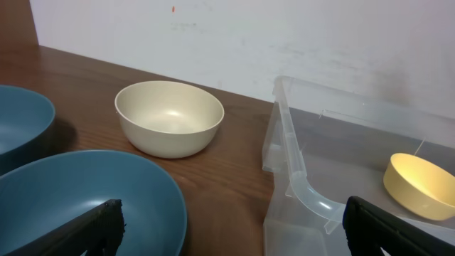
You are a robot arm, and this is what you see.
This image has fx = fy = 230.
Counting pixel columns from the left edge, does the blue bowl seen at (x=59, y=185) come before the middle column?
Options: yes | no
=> yes
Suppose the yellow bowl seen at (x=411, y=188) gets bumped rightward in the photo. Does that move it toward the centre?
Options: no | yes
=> no
